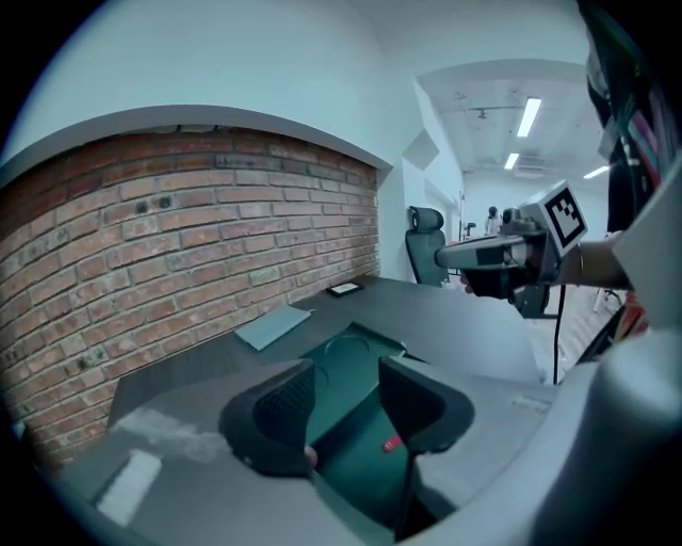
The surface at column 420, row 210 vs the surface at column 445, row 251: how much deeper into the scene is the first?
around 661 mm
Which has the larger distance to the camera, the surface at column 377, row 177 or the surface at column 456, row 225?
the surface at column 456, row 225
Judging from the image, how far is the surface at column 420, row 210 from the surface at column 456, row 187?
around 2568 mm
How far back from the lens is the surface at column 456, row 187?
around 2384 mm
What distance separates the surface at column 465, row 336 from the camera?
around 367 mm
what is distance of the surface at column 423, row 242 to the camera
around 893 mm
